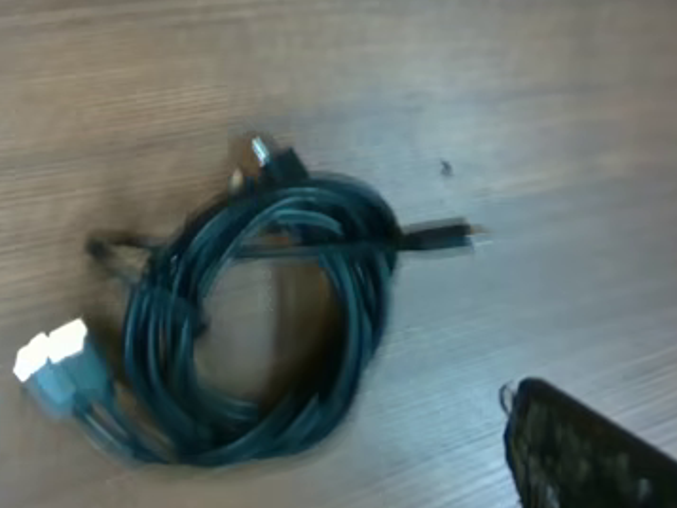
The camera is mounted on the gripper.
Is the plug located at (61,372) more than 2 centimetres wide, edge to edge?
yep
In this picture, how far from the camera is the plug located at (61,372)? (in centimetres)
22.8
